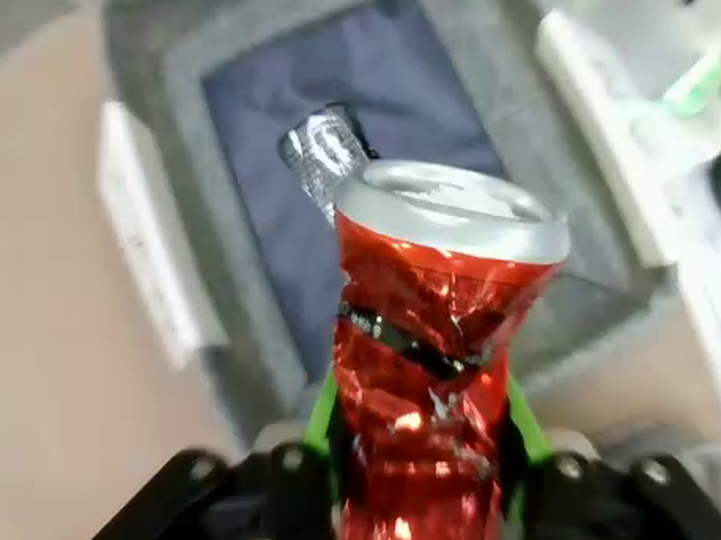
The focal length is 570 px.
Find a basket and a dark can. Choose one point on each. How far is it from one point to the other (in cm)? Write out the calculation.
Basket: pixel (173, 44), depth ≈ 34.6 cm
Dark can: pixel (320, 151), depth ≈ 32.1 cm
Difference across the image ≈ 13.1 cm
Depth difference = 34.6 − 32.1 = 2.5 cm
Distance = √(difference across the image² + depth difference²) = √(13.1² + 2.5²) = 13.3 cm
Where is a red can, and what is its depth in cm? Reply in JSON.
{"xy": [428, 389], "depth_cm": 11.8}
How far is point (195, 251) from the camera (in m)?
0.298
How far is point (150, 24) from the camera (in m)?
0.319
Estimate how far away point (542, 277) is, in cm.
11.1
